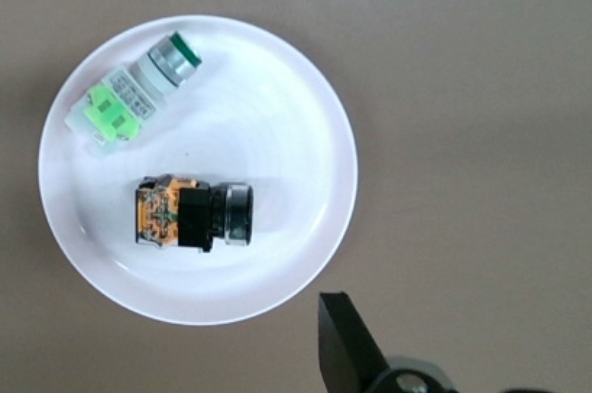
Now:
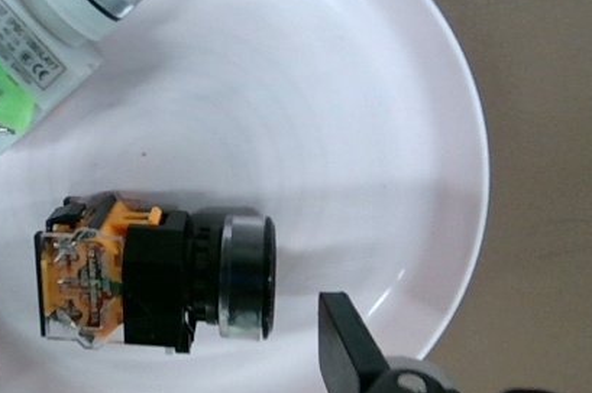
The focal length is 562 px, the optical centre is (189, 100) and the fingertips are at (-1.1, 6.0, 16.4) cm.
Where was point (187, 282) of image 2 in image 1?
[209, 215]
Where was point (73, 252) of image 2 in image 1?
[153, 199]
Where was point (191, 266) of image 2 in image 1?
[212, 206]
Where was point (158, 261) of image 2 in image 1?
[196, 203]
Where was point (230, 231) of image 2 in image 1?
[231, 192]
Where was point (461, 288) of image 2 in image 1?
[343, 225]
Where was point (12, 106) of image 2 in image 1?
[129, 126]
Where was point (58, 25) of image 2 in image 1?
[151, 89]
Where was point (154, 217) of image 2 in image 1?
[193, 184]
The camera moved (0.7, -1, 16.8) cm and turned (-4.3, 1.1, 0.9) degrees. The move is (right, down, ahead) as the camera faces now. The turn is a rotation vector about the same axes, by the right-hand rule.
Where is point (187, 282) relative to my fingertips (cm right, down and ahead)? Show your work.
In image 1: (209, 215)
Lens distortion: small
Corrected for the turn = (209, 215) rotated by (4.3, -1.1, -0.9) degrees = (199, 171)
Disparity in y = 171 - 282 = -111 px
Pixels from centre = 171 - 100 = 71 px
Depth = (focal length · move down - pixels from centre · move ahead) / disparity = (562 · (-1) - 71 · 16.8) / (-111) = (-562 - 1192.8) / (-111) = -1754.8 / (-111) = 15.8 cm
Right of the camera = (x - centre x) · depth / focal length = (187 - 189) · 15.8 / 562 = -0.1 cm
Down from the camera = (y - centre y) · depth / focal length = (282 - 100) · 15.8 / 562 = 5.1 cm
Offset = (right, down, depth) - fingertips = (-0.1, 5.1, 15.8) - (-1.1, 6.0, 16.4) = (1.0, -0.9, -0.6) cm
Between the fingers? yes
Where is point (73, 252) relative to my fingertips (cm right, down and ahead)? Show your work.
In image 1: (153, 199)
Lens distortion: small
Corrected for the turn = (153, 199) rotated by (4.3, -1.1, -0.9) degrees = (144, 157)
Disparity in y = 157 - 252 = -95 px
Pixels from centre = 157 - 100 = 57 px
Depth = (focal length · move down - pixels from centre · move ahead) / disparity = (562 · (-1) - 57 · 16.8) / (-95) = (-562 - 957.6) / (-95) = -1519.6 / (-95) = 16.0 cm
Right of the camera = (x - centre x) · depth / focal length = (73 - 189) · 16.0 / 562 = -3.3 cm
Down from the camera = (y - centre y) · depth / focal length = (252 - 100) · 16.0 / 562 = 4.3 cm
Offset = (right, down, depth) - fingertips = (-3.3, 4.3, 16.0) - (-1.1, 6.0, 16.4) = (-2.2, -1.7, -0.4) cm
Between the fingers? maybe
